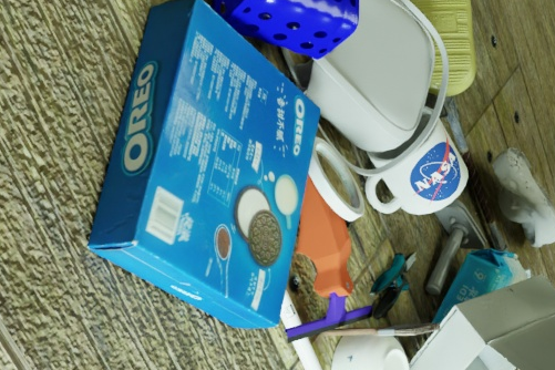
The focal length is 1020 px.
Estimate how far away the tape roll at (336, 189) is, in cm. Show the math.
Edges: (314, 141), (363, 215)
Real span across the line of sight ≈ 9.0 cm
Span in the image = √((363 - 314)² + (215 - 141)²) = 89 px
Depth = focal length × real span / span in the image = 1020 × 9.0 / 89 = 103.1 cm
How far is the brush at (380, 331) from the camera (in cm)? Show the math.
Edges: (322, 333), (438, 327)
Real span across the line of sight ≈ 11.9 cm
Span in the image = √((438 - 322)² + (333 - 327)²) = 116 px
Depth = focal length × real span / span in the image = 1020 × 11.9 / 116 = 104.6 cm
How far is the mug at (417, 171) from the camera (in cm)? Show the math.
Edges: (372, 208), (455, 143)
Real span across the line of sight ≈ 12.2 cm
Span in the image = √((455 - 372)² + (208 - 143)²) = 105 px
Depth = focal length × real span / span in the image = 1020 × 12.2 / 105 = 118.5 cm
